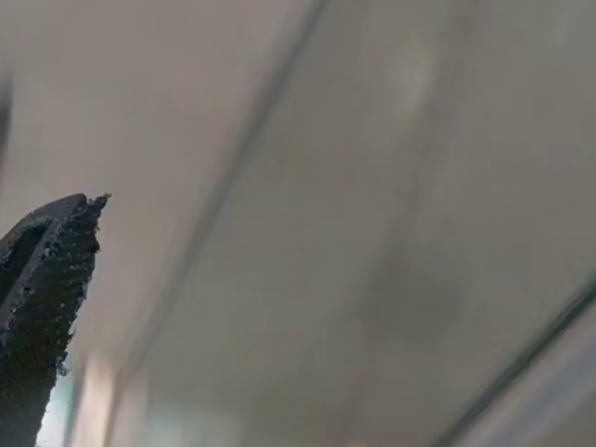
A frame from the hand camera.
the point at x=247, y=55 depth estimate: 0.731 m
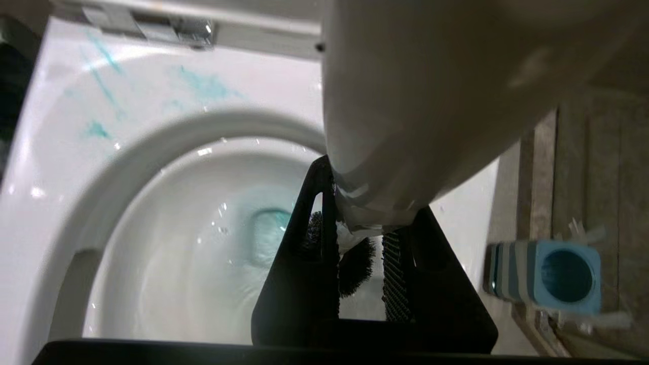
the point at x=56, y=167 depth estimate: 0.253 m
